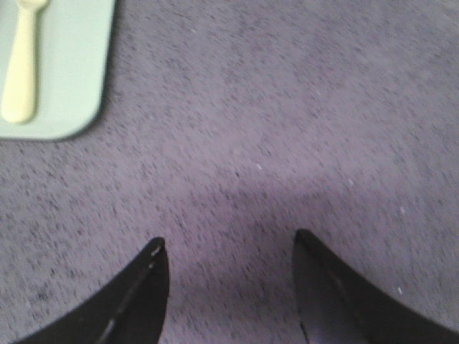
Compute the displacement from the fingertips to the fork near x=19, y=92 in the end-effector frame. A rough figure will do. Approximately 17 cm left, 3 cm up and 18 cm forward.
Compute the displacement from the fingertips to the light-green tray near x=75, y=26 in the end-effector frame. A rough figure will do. Approximately 14 cm left, 7 cm up and 23 cm forward.
